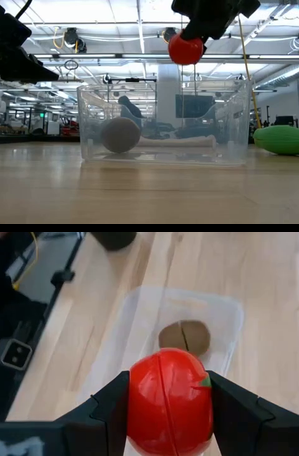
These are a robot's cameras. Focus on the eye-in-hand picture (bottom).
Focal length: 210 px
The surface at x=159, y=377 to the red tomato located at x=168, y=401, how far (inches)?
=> 0.4 in.
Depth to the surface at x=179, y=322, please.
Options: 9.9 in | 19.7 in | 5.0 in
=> 9.9 in
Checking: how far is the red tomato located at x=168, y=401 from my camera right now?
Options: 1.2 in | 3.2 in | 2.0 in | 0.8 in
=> 3.2 in
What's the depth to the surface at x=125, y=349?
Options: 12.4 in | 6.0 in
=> 12.4 in
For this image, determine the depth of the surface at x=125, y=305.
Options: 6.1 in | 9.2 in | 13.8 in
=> 13.8 in
